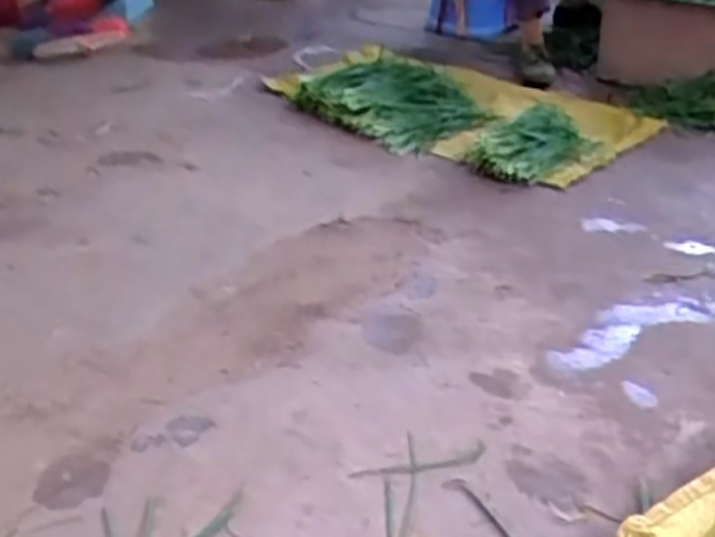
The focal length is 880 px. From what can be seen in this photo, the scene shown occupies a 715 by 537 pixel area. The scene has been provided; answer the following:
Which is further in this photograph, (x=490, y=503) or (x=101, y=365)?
(x=101, y=365)

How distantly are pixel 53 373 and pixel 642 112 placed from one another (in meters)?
1.671

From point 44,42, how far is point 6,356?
4.035 ft

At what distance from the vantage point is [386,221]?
1596mm

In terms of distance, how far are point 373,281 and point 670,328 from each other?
1.582 ft

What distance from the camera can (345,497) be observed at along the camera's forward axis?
1028 mm

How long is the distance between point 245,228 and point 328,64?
0.749 metres

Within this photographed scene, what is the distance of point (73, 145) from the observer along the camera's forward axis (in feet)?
5.738

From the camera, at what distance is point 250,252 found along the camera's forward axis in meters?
1.459

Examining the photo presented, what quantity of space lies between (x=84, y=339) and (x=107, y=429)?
0.178m

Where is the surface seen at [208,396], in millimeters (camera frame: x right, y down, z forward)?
(-195, 168, 1170)

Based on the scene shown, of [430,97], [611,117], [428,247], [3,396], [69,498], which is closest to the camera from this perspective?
[69,498]

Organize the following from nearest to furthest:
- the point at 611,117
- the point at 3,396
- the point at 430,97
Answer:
the point at 3,396 → the point at 430,97 → the point at 611,117

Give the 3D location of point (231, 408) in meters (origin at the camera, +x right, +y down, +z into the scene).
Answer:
(-0.163, 0.182, 1.153)

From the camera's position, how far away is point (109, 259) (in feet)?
4.551

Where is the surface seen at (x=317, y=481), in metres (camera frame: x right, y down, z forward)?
(-0.047, 0.251, 1.044)

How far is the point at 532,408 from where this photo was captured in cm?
118.4

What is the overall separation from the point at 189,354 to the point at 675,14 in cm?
173.7

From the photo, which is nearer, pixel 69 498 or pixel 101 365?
pixel 69 498

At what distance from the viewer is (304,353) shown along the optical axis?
1.256 meters

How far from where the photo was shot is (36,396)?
3.716ft

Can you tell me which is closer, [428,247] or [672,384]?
[672,384]

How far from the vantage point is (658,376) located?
126.3 centimetres
